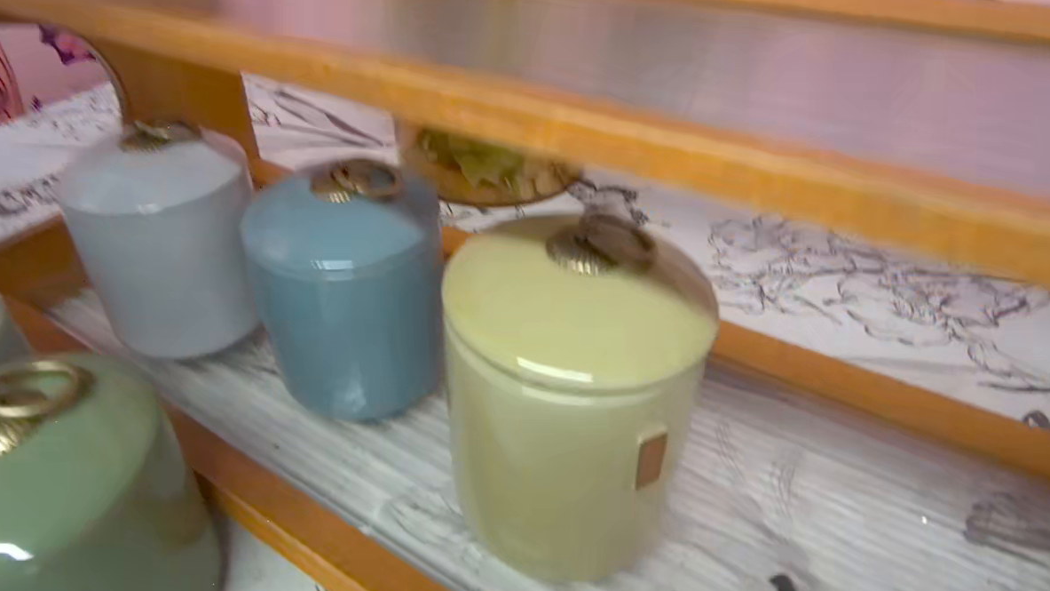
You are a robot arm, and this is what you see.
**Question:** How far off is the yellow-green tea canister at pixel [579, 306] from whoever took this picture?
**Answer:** 16.0 centimetres

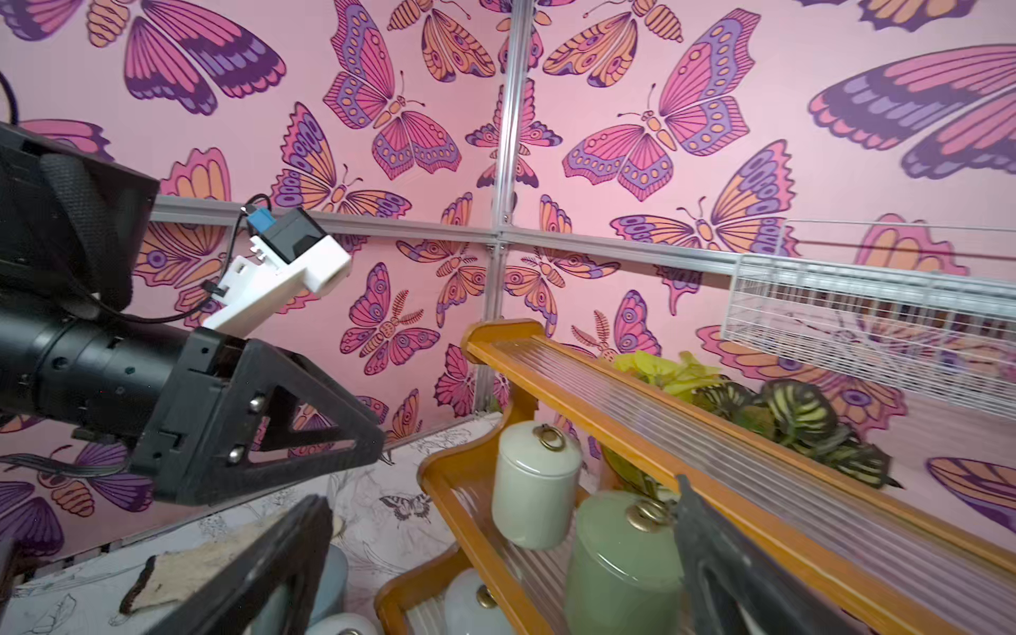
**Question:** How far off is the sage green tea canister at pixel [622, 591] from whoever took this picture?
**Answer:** 21.4 centimetres

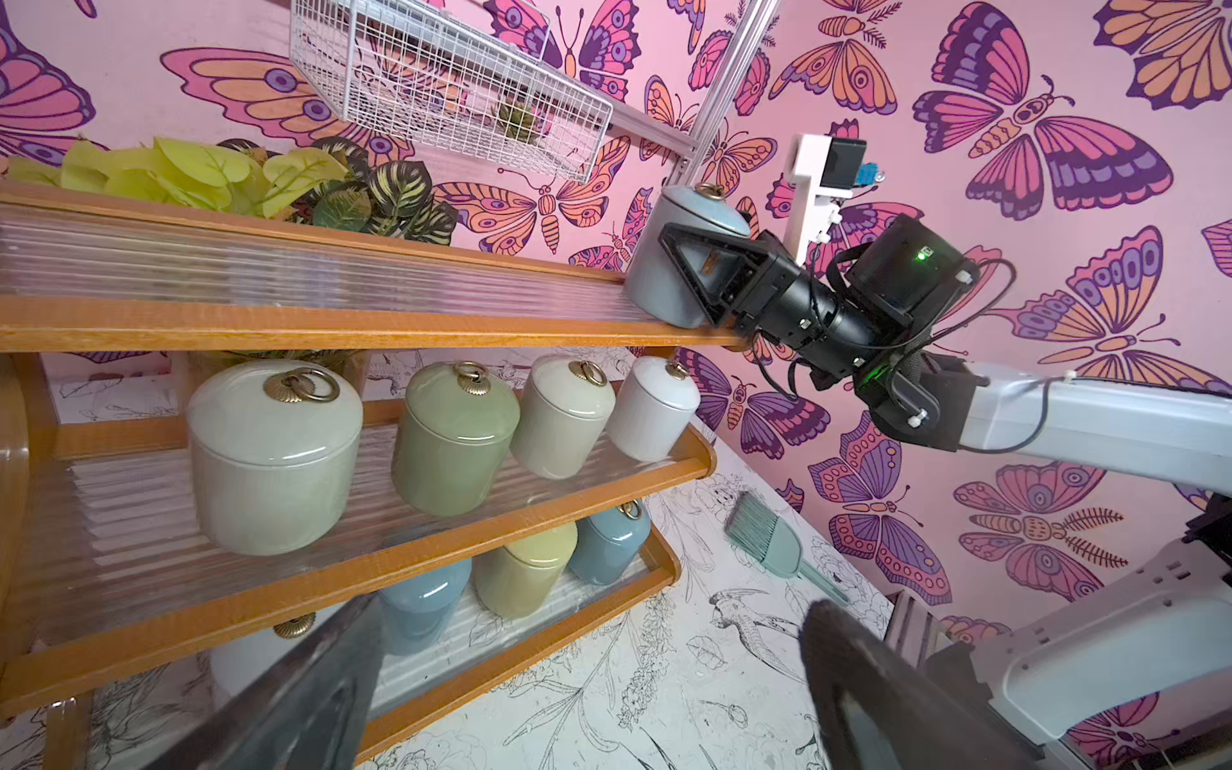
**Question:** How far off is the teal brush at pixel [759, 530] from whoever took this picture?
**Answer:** 65.4 centimetres

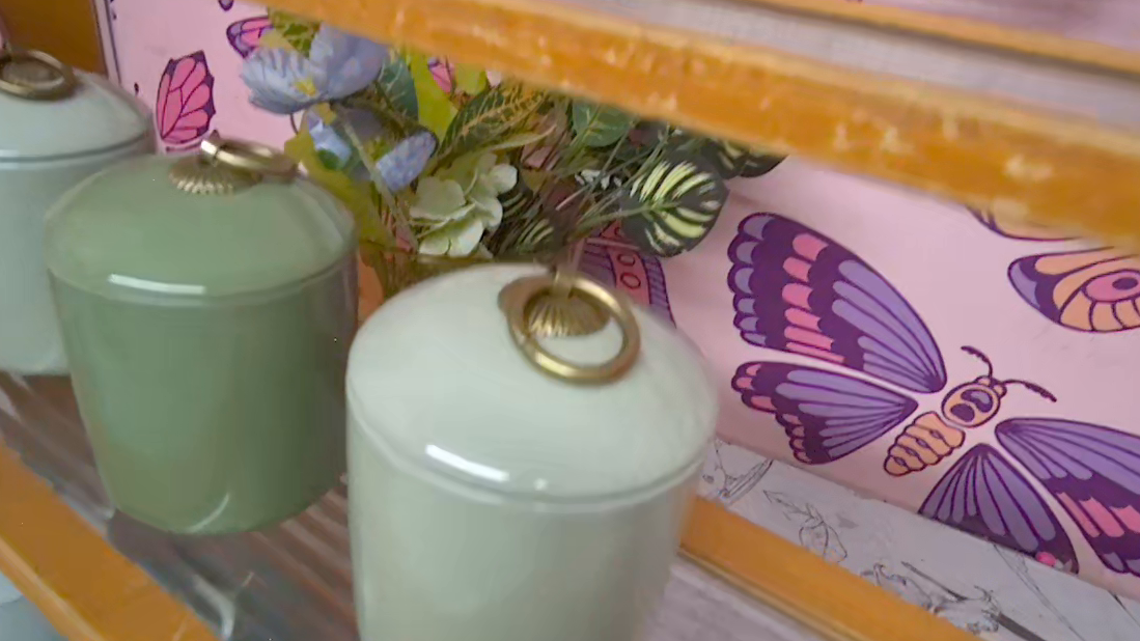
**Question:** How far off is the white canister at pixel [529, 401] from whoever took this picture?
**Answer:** 12.4 centimetres

